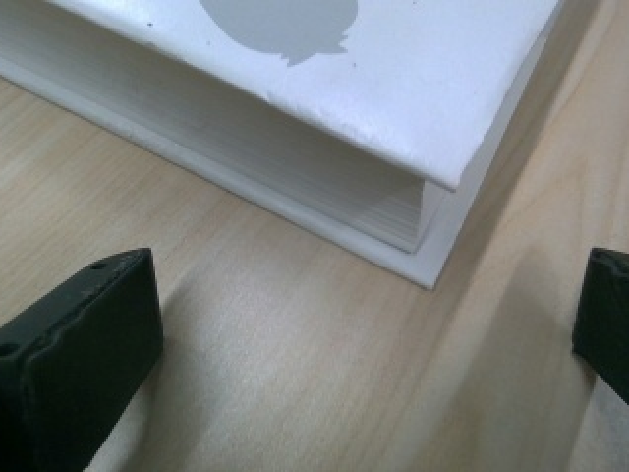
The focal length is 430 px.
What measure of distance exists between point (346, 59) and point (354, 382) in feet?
0.216

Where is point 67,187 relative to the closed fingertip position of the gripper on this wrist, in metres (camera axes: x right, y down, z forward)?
(-0.079, -0.021, 0.003)

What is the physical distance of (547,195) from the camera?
0.115 metres

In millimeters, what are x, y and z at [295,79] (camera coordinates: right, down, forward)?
(-3, -28, 75)

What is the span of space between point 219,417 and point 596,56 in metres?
0.161

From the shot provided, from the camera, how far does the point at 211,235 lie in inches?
4.32

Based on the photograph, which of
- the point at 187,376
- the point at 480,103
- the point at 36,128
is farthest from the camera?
the point at 36,128

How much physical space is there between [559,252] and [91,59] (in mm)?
129

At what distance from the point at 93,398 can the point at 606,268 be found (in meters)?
0.089

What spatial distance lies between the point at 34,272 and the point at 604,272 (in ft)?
0.408

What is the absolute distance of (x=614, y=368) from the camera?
0.244 feet

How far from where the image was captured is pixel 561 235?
10.9cm

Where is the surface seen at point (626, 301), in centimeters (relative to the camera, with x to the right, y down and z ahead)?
(5.3, 1.1, 7.0)

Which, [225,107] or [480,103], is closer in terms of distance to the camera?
[480,103]

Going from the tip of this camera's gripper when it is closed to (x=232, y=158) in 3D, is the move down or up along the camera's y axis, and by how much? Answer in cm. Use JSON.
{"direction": "up", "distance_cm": 2.8}

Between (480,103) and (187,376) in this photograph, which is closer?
(480,103)

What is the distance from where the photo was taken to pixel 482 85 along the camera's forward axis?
0.075 metres

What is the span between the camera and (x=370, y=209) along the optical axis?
0.320ft

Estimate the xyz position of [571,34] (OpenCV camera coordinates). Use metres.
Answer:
(0.090, -0.071, 0.147)

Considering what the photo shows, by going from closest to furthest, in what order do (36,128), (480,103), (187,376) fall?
(480,103) → (187,376) → (36,128)

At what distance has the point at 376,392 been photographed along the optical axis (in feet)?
0.300

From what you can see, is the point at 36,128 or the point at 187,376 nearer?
the point at 187,376

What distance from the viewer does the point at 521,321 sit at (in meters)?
0.098

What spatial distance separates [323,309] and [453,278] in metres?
0.033

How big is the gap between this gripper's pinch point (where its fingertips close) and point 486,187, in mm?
41

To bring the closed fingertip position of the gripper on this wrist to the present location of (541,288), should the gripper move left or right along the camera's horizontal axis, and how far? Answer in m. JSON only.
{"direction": "right", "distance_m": 0.043}

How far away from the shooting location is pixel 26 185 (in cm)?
11.7
